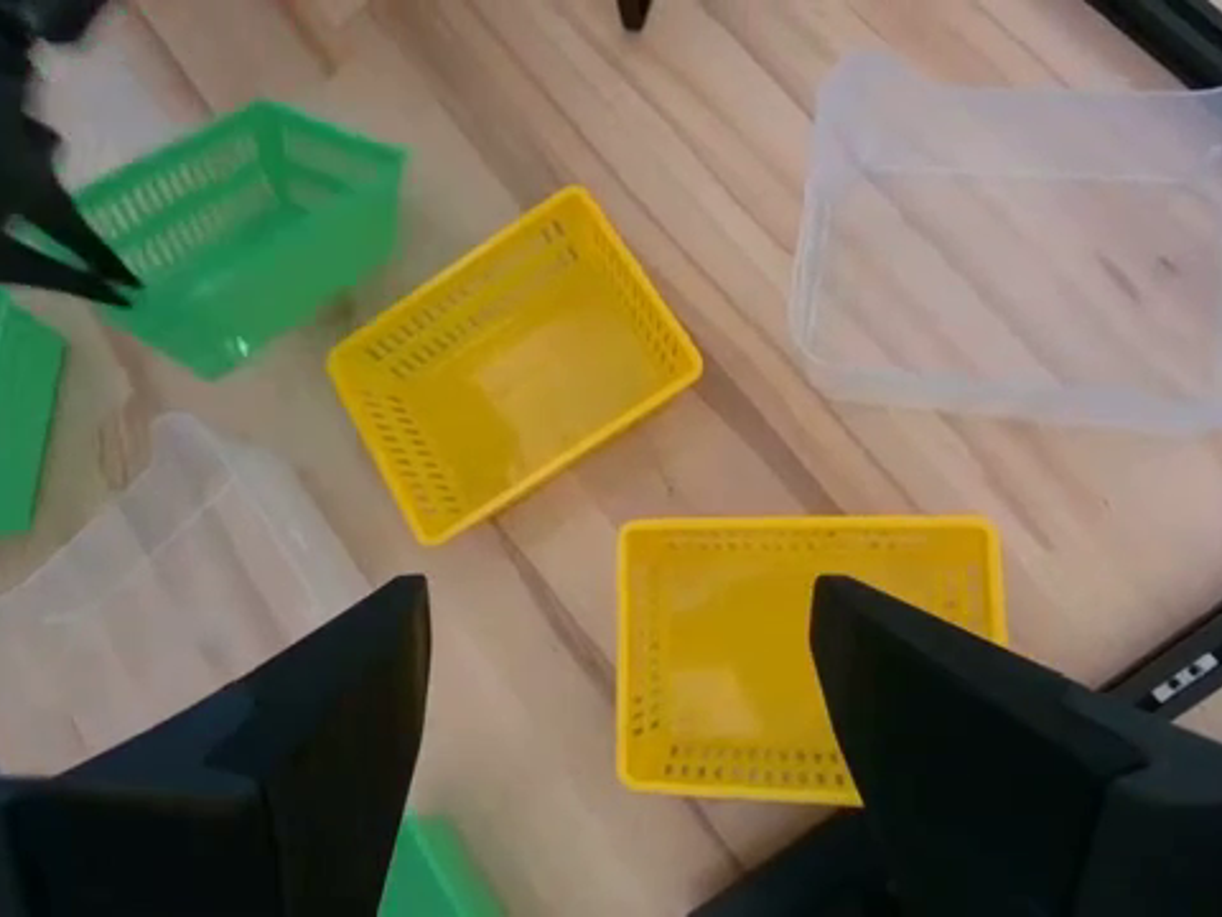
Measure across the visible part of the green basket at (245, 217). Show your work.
Real size: about 11.2 cm
Edges: (204, 130), (299, 322)
Apparent size = sqrt((299 - 204)^2 + (322 - 130)^2) = 214 px
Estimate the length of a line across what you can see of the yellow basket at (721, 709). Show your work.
Real size: about 11.4 cm
Edges: (810, 518), (810, 801)
Apparent size = 801 - 518 = 283 px
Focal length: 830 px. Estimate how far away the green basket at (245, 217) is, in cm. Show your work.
Distance from the camera = focal length * real size / apparent size = 830 * 11.2 / 214 = 43.4 cm
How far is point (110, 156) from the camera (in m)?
0.535
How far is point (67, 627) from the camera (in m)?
0.489
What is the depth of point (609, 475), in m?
0.423
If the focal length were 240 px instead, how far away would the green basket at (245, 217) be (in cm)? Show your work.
Distance from the camera = focal length * real size / apparent size = 240 * 11.2 / 214 = 12.6 cm
